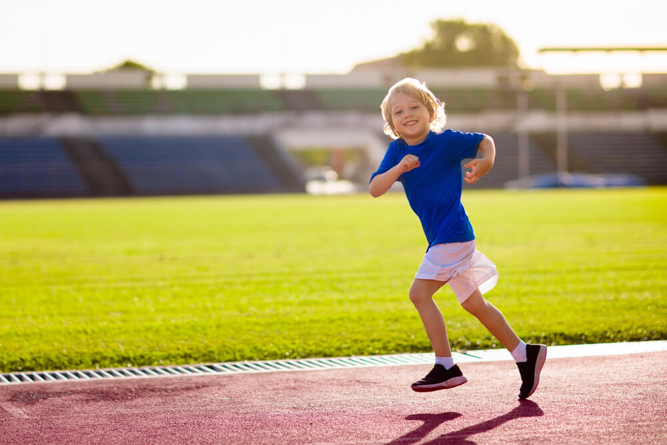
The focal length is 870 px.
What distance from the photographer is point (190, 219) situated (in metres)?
23.3

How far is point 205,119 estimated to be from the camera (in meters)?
58.6

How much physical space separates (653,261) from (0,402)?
8.76 meters

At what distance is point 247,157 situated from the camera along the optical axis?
54.2 m

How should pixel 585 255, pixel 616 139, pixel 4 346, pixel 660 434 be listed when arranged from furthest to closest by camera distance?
pixel 616 139 → pixel 585 255 → pixel 4 346 → pixel 660 434

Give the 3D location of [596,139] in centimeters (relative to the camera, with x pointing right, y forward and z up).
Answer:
(1933, 6378, 613)

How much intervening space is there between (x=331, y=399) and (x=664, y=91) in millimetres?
72122

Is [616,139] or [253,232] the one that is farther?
[616,139]

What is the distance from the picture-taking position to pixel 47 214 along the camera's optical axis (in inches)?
1088

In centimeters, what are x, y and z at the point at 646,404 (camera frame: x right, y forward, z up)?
(158, 437, -92)

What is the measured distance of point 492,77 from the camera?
6894 centimetres

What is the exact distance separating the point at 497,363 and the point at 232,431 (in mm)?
2035

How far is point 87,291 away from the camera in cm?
950

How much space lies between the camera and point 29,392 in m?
4.96

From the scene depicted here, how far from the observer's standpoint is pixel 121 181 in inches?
1946

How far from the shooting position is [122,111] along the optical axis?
5831 cm

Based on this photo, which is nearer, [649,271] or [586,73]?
[649,271]

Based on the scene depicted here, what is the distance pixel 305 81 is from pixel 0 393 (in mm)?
61911

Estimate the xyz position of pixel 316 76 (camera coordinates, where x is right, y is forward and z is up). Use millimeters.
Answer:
(-1293, 66000, 11105)

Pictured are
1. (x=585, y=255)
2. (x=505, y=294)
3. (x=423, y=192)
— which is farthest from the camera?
(x=585, y=255)

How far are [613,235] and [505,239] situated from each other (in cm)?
204

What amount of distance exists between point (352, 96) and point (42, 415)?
6119 cm

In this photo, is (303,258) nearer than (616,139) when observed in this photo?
Yes
